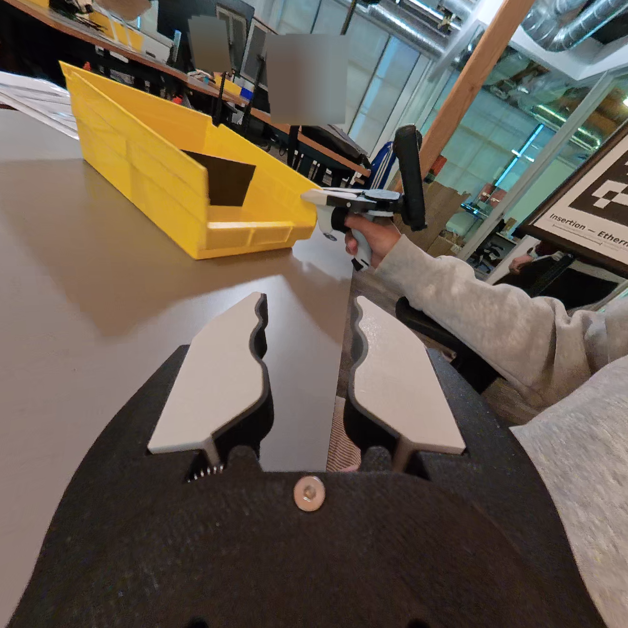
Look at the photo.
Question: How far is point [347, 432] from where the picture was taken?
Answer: about 79 millimetres

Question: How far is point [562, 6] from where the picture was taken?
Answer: about 2452 millimetres

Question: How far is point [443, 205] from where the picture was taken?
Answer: about 3987 millimetres

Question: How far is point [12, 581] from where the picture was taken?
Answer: about 99 millimetres

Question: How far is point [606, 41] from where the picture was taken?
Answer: about 2773 millimetres

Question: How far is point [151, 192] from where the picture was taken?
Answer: about 298 millimetres

